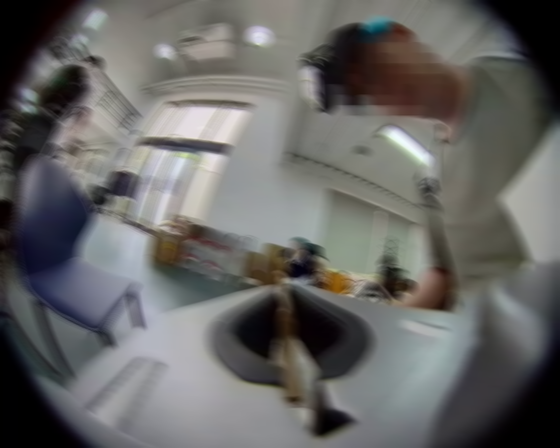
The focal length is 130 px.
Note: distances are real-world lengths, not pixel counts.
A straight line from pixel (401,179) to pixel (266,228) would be 9.9 feet long.
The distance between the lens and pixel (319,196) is 8.8 feet.
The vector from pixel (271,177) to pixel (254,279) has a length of 6.6 feet.
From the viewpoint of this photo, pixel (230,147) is 8.5 feet away.
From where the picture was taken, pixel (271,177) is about 8.6 feet away.
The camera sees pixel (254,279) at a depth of 7.5 feet.
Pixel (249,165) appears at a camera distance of 8.5 feet.
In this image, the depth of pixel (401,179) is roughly 7.2 feet.
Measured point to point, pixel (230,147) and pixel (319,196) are 7.3 feet apart.
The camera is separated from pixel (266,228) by 8.1 feet.
